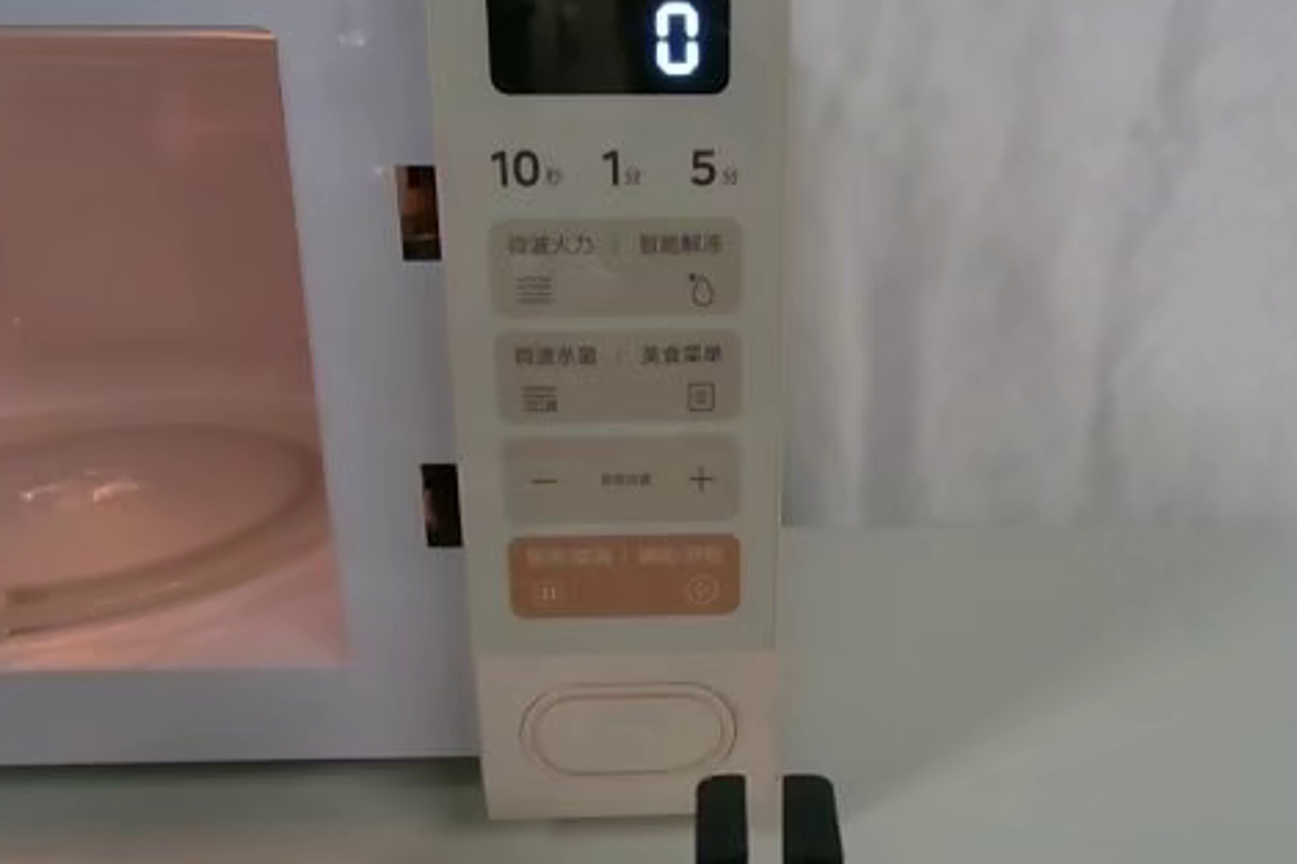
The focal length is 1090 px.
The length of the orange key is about 6cm.
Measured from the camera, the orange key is 28cm away.
